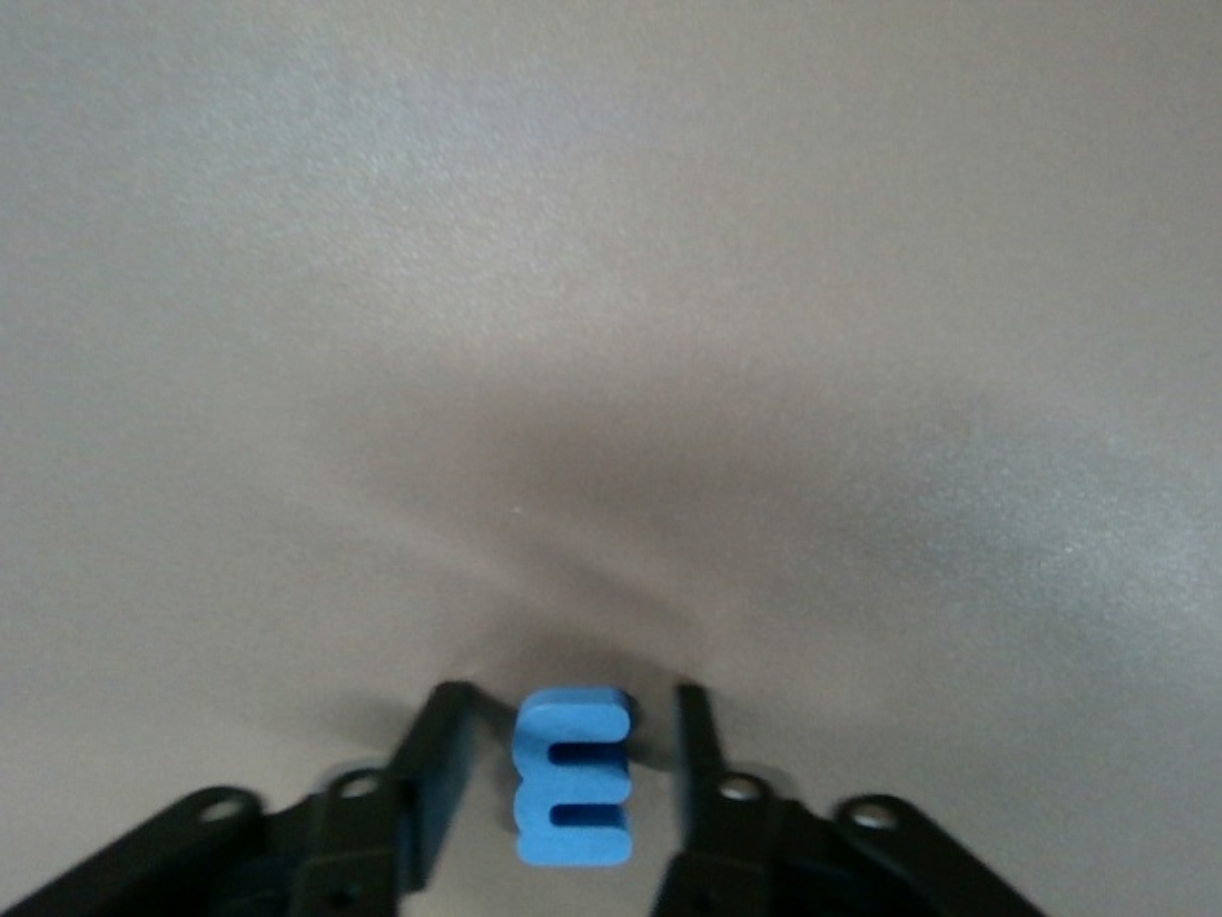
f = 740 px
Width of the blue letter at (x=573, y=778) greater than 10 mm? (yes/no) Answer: Yes
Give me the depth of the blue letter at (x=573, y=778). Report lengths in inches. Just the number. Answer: 5.9
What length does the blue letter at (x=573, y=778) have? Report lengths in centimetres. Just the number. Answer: 3.8
